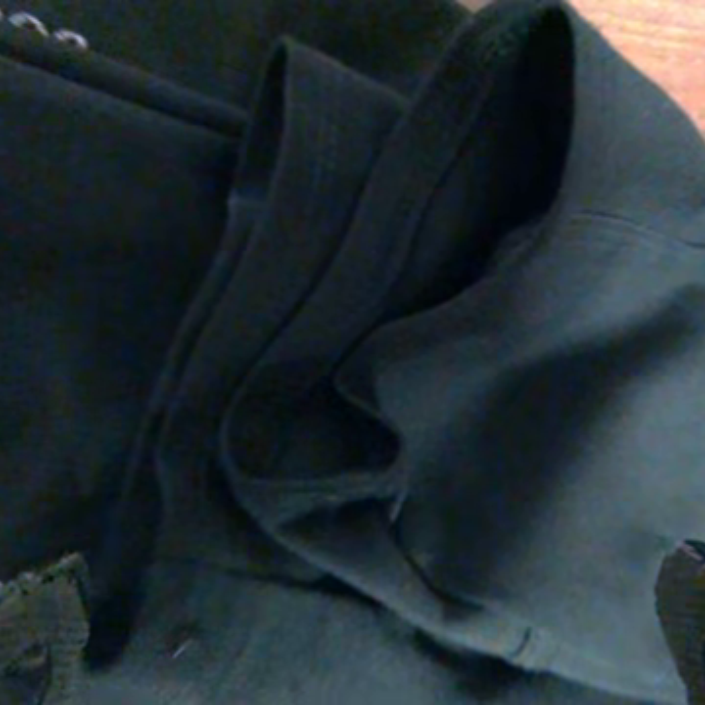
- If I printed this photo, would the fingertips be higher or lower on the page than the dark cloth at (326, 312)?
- Lower
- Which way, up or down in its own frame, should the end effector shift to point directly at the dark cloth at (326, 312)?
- Up
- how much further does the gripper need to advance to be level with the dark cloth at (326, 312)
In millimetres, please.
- Approximately 45 mm
